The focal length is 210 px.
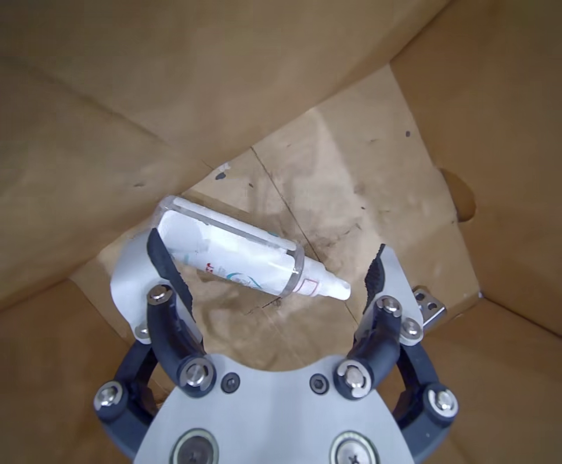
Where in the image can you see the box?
[132,87]

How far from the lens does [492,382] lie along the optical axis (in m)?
0.141

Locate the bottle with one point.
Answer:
[245,258]
